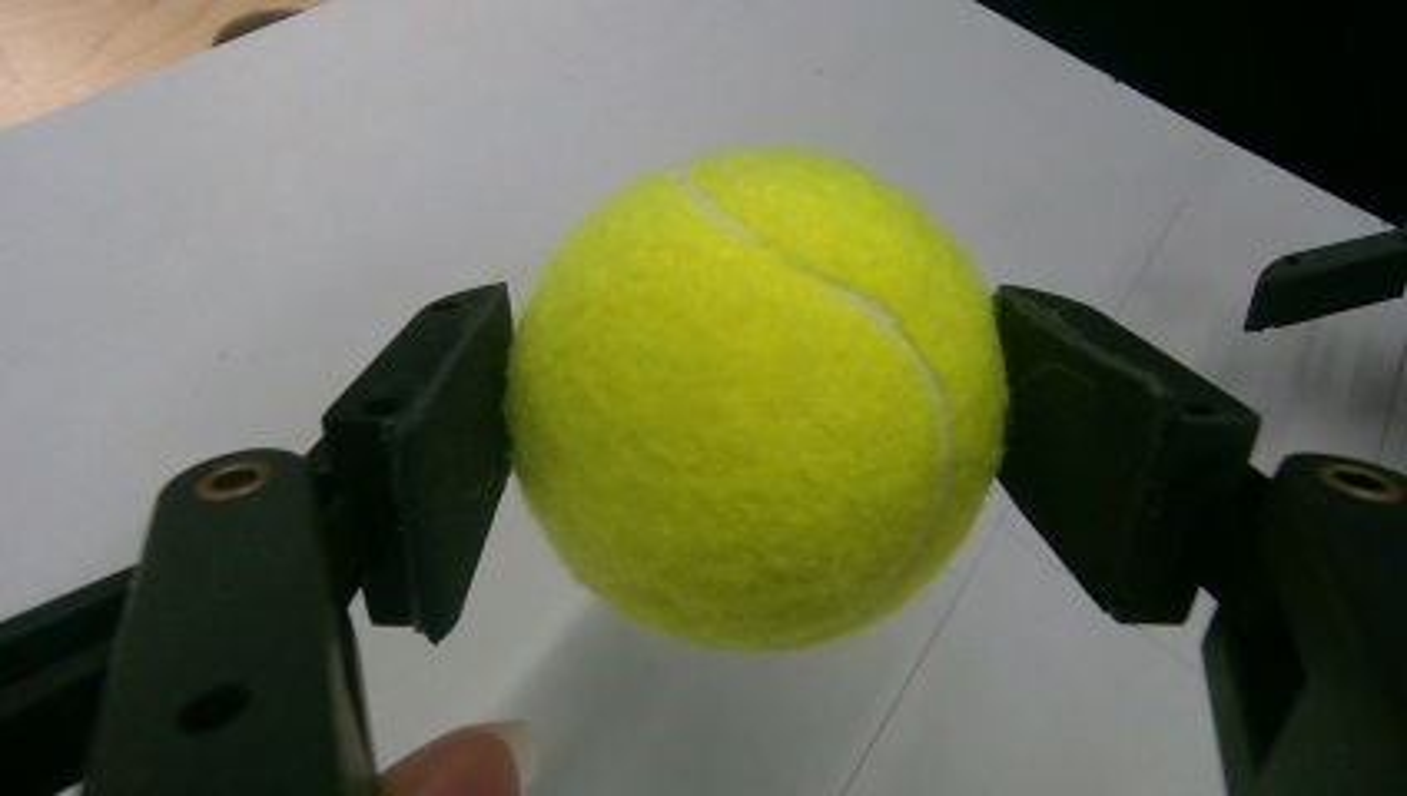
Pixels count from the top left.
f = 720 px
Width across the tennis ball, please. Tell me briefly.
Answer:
Just about 66 millimeters.
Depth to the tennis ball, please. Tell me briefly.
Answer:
Close to 81 millimeters.
